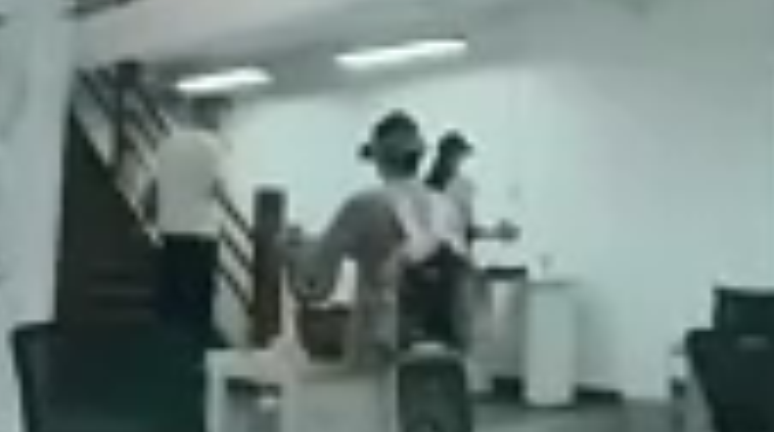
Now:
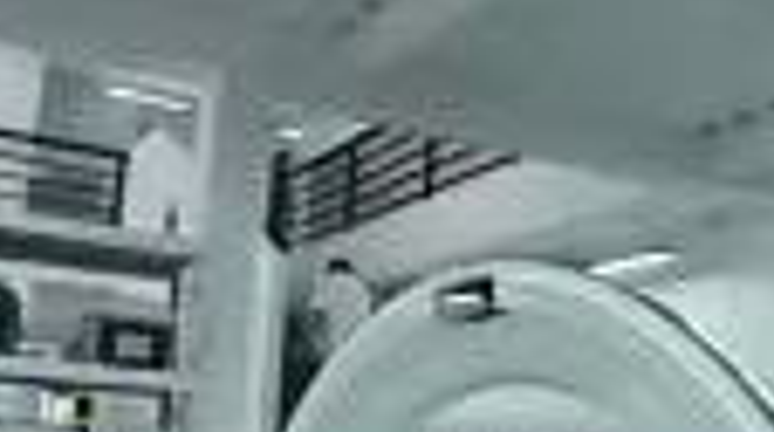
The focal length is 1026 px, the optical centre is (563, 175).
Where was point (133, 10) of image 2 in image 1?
out of view
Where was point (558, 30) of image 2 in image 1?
out of view
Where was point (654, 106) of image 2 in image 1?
out of view
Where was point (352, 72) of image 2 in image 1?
out of view
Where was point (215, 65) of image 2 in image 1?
out of view
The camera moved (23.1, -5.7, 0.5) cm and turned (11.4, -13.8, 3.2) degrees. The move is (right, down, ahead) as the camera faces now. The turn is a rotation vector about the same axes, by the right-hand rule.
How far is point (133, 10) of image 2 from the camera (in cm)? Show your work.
Same point in image 1: out of view, so can't triangulate
Depth by eye ≈ 361.0 cm
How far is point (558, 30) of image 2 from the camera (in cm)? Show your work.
Same point in image 1: out of view, so can't triangulate
Depth by eye ≈ 396.1 cm
